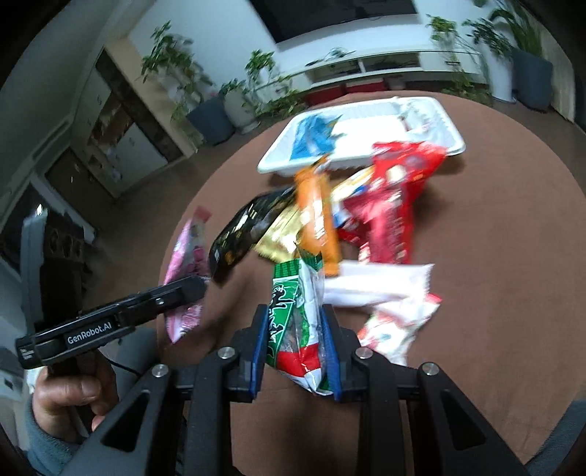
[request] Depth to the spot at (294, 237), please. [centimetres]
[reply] Its depth is about 23.5 cm.
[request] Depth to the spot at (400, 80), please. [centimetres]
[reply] Its depth is about 139.0 cm.
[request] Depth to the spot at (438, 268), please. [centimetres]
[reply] Its depth is about 15.3 cm.
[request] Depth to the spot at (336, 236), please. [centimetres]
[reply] Its depth is about 19.0 cm.
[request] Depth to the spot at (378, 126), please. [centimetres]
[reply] Its depth is about 31.6 cm.
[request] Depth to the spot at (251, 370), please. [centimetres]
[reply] Its depth is about 7.0 cm.
